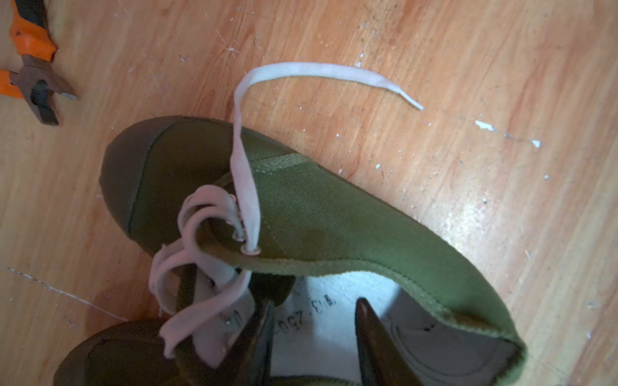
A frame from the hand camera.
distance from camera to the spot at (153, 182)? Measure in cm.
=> roughly 13.5 cm
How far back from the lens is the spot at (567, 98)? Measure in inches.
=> roughly 5.5 in
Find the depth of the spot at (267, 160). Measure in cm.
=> roughly 11.0 cm
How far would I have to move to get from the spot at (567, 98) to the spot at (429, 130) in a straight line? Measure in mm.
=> roughly 85 mm
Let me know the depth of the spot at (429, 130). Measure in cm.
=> roughly 15.1 cm
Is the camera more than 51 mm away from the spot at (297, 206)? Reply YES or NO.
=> YES
